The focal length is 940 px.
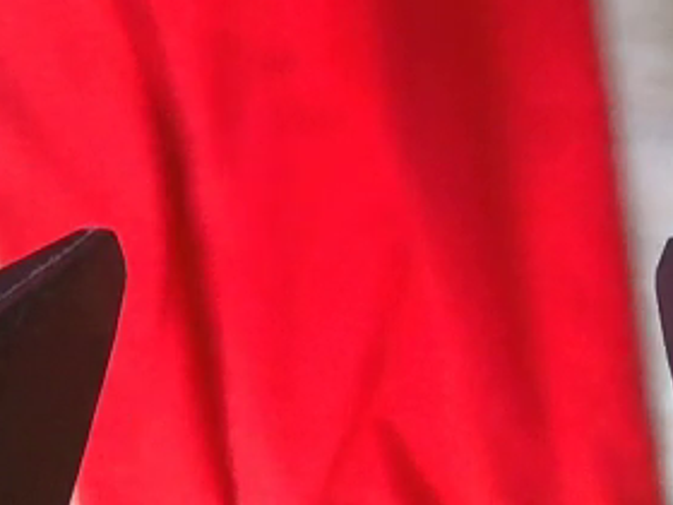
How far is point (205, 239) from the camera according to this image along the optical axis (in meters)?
0.275

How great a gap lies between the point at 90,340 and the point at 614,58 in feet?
0.392

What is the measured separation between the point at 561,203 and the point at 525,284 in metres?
0.023

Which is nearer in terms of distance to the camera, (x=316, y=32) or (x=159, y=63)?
(x=316, y=32)

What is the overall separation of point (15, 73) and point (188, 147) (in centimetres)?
6.8

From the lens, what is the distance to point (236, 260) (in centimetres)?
27.2

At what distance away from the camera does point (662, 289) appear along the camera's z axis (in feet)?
0.491

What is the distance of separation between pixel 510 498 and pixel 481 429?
20 mm

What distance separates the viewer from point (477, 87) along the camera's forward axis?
0.686 ft

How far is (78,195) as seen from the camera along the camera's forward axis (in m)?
0.297

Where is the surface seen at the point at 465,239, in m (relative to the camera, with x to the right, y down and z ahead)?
(0.031, -0.003, 0.226)

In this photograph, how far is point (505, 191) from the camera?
21.7 centimetres

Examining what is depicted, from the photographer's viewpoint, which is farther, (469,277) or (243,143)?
(243,143)

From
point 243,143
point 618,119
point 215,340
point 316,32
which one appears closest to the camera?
point 618,119

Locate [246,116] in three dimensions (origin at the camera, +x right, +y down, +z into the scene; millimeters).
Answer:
(-23, -36, 247)

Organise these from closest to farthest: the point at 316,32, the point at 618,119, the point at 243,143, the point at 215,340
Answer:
1. the point at 618,119
2. the point at 316,32
3. the point at 243,143
4. the point at 215,340

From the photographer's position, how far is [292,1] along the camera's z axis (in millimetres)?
221

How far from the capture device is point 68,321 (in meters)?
0.133

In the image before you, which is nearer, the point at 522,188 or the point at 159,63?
the point at 522,188

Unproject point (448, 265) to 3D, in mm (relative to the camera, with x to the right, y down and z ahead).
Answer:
(28, 3, 231)

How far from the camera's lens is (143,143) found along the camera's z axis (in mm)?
271

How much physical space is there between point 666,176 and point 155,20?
0.137m
